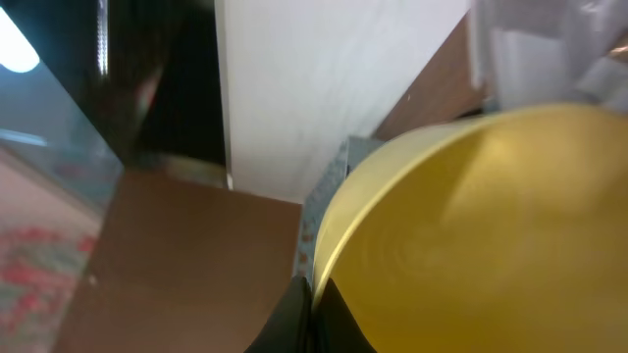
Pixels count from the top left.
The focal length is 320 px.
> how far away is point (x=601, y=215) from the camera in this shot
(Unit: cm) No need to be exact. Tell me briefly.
The camera is separated from point (x=601, y=215) by 11cm.
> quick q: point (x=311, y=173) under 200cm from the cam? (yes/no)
Yes.
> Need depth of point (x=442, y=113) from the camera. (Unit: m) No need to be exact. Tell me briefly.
In this image, the depth of point (x=442, y=113) is roughly 0.48m.
